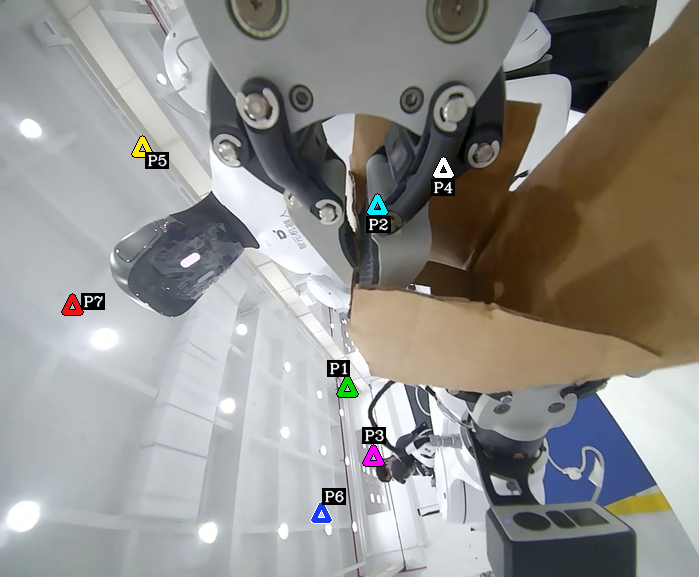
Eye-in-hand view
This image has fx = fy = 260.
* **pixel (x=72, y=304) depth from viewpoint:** 2.7 m
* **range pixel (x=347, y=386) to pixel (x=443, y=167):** 8.7 m
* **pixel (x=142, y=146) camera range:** 4.0 m
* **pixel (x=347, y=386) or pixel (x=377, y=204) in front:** Pixel (x=377, y=204)
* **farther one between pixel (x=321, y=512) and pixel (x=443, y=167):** Pixel (x=321, y=512)
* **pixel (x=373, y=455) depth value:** 7.3 m
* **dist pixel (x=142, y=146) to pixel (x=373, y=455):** 8.8 m
